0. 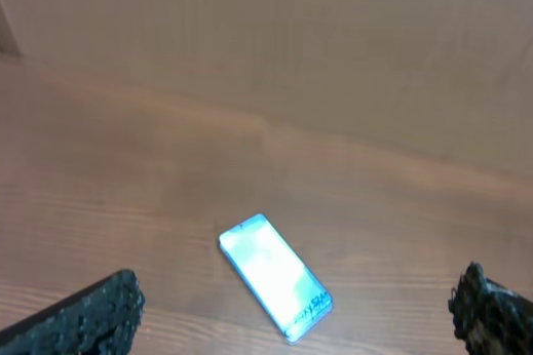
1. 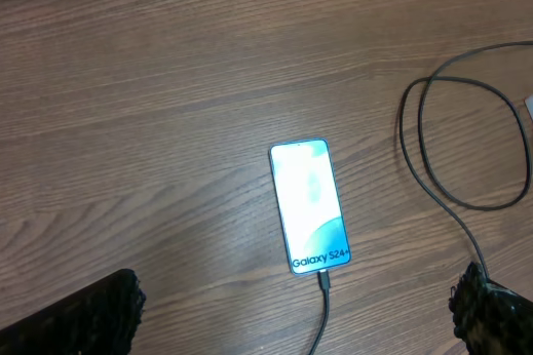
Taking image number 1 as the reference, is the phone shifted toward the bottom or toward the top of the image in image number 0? toward the bottom
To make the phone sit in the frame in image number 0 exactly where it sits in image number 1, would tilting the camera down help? yes
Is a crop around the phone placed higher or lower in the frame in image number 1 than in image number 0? higher
